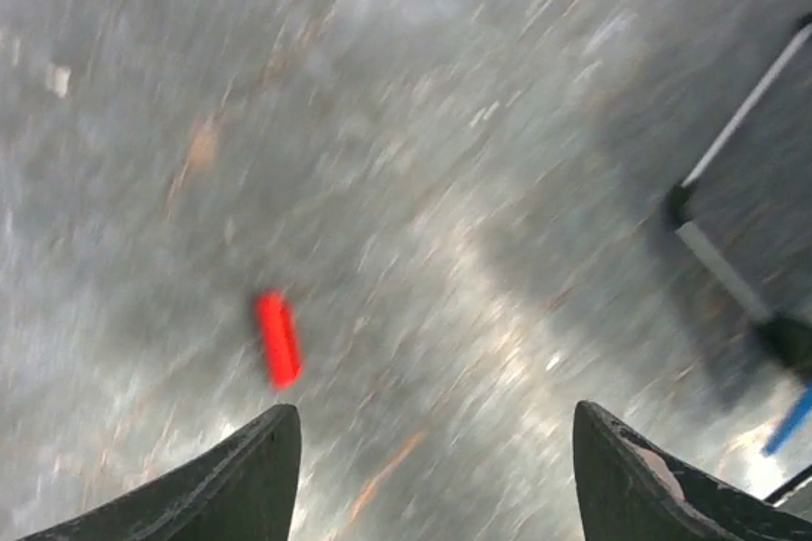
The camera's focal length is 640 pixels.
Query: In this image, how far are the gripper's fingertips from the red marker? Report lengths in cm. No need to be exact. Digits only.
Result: 16
